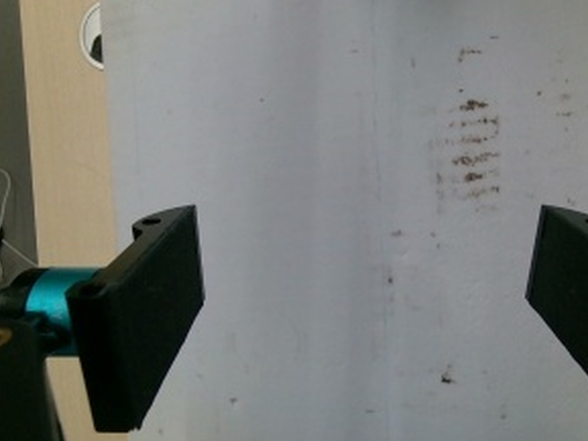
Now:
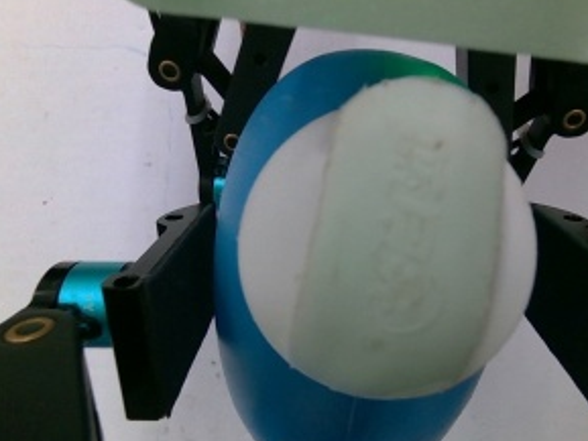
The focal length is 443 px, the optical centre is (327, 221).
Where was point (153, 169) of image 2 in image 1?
[360, 55]
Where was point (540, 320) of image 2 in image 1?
on the gripper
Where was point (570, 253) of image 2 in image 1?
on the gripper
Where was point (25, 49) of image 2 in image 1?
out of view
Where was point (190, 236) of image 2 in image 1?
on the gripper
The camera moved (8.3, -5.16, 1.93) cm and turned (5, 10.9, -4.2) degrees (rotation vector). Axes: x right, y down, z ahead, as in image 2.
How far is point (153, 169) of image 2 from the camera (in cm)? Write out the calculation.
Match in image 1: (360, 55)
Lens distortion: small
Corrected for the turn = (360, 55) rotated by (-5, -10.9, 4.2) degrees = (286, 97)
Shift in x = 286 - 153 = 133 px
Pixels from centre = 286 - 327 = -41 px
Depth = (focal length * move right - pixels from centre * move ahead) / shift = (443 * 8.3 - (-41) * 1.93) / 133 = (3676.9 - (-79.13)) / 133 = 3756.03 / 133 = 28.2 cm
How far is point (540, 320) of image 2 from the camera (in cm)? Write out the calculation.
Match in image 1: it moves with the camera, so can't triangulate
Estimated depth: about 10.1 cm
